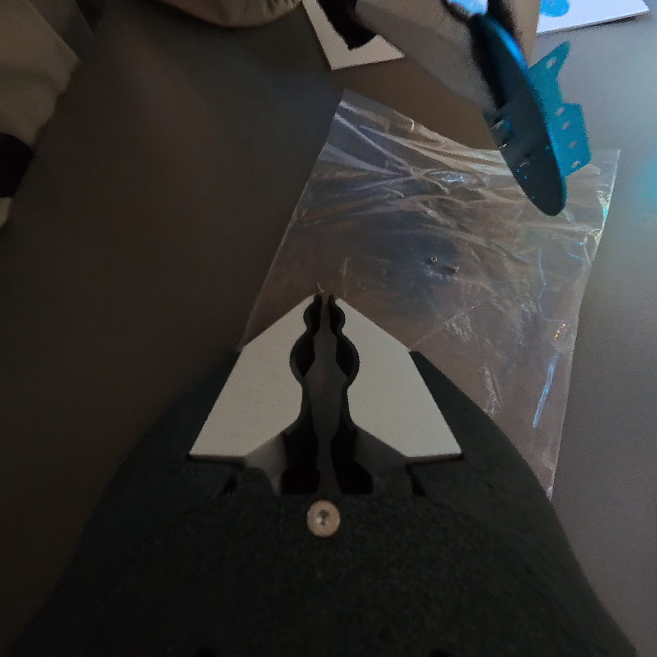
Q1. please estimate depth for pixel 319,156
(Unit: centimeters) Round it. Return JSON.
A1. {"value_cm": 18}

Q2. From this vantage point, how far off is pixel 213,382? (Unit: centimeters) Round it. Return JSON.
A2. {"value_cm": 8}

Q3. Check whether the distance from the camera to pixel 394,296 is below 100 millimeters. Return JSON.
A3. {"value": false}

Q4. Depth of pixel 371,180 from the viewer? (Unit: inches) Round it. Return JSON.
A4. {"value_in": 7}

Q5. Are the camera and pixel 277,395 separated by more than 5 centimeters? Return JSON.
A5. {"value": true}

